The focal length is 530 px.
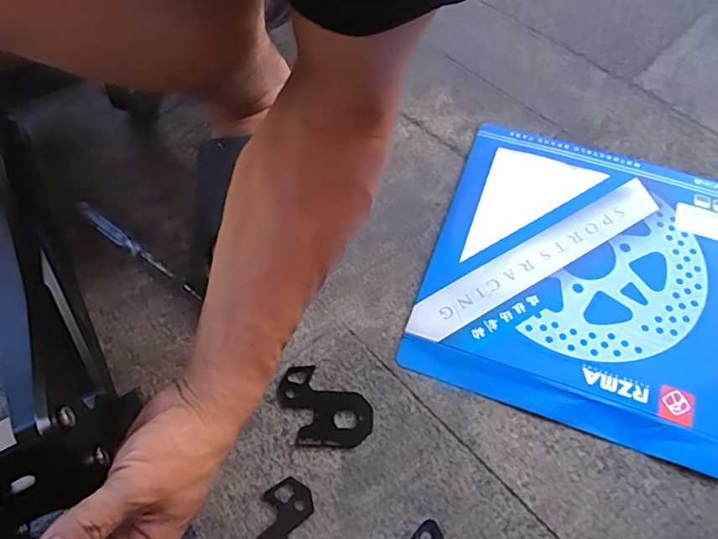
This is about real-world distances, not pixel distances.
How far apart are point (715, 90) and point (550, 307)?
321 mm

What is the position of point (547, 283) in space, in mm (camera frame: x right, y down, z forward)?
(155, 11, 438)

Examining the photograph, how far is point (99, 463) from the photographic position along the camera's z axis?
1.056 feet

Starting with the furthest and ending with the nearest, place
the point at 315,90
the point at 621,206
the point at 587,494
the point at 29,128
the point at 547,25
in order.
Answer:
1. the point at 547,25
2. the point at 29,128
3. the point at 621,206
4. the point at 587,494
5. the point at 315,90

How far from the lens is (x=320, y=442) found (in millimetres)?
383

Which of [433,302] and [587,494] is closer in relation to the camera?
[587,494]

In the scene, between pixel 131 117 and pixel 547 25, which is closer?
pixel 131 117

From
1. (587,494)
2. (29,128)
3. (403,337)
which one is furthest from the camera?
(29,128)

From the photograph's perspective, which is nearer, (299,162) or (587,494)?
(299,162)

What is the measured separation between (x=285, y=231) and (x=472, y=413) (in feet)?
0.645

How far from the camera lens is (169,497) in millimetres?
286

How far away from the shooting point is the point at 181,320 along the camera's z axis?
43.4cm

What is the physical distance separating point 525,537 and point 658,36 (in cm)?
52.9

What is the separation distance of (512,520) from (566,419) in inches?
3.21

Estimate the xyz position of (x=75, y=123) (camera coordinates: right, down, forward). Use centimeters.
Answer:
(-28.8, -14.8, 54.1)

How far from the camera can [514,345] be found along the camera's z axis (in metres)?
0.411

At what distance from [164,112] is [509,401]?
43.1 centimetres

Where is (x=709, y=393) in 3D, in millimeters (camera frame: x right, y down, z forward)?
(254, 90, 387)

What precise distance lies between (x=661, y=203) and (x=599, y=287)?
106 mm

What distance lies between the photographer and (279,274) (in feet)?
1.037

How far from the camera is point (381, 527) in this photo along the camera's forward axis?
35.6 centimetres

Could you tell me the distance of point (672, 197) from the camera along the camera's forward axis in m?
0.471

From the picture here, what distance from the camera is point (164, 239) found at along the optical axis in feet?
1.585
